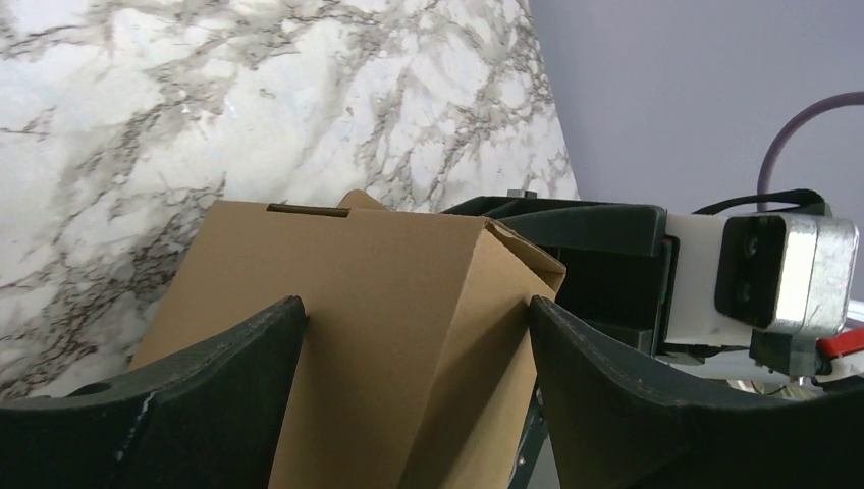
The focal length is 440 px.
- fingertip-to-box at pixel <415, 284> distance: 0.9 inches.
